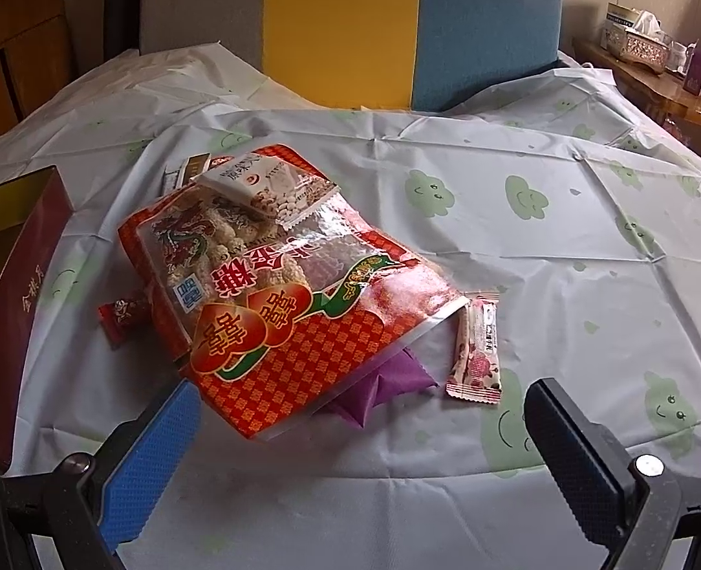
Compute the depth of the spot at [339, 537] in camera coordinates. About 158 mm
If I'm looking through this camera, how far away is the spot at [364, 435]? About 195 mm
Is the spot at [414, 31] at a shallower depth than the spot at [653, 145]? True or false? False
Measured from the camera, is the spot at [249, 310] farther than the spot at [555, 462]? True or false? True
I'm checking: the spot at [207, 449] further than 100 mm from the camera? True or false? True
Distance, the spot at [207, 449] to the spot at [653, 145]? About 720 mm
